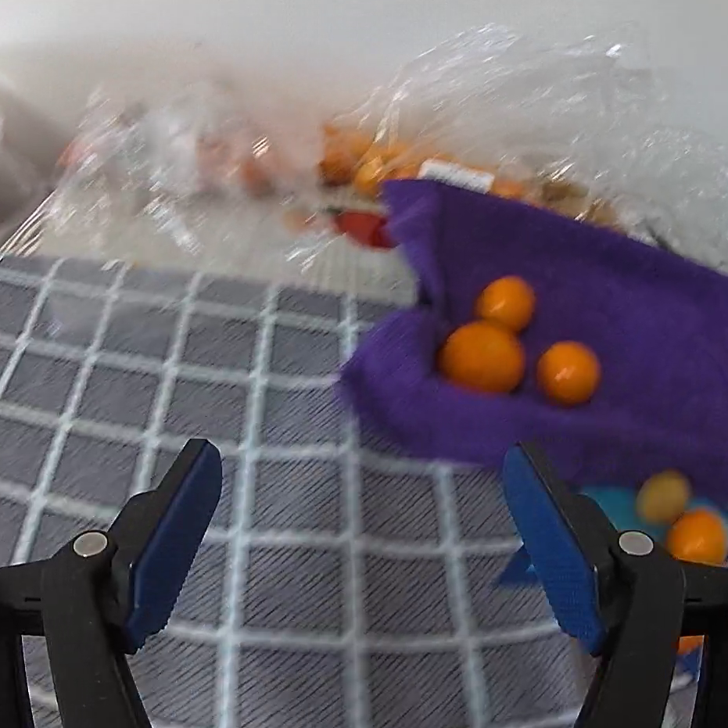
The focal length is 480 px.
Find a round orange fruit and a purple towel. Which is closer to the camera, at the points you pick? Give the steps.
Round orange fruit: pixel (481, 356), depth ≈ 21.7 cm
Purple towel: pixel (672, 331), depth ≈ 30.9 cm
Comparison: 21.7 < 30.9
Closer: round orange fruit
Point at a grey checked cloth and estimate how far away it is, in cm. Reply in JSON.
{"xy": [342, 645], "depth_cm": 13.6}
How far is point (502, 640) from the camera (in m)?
0.14
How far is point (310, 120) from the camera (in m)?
0.35
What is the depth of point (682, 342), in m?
0.30
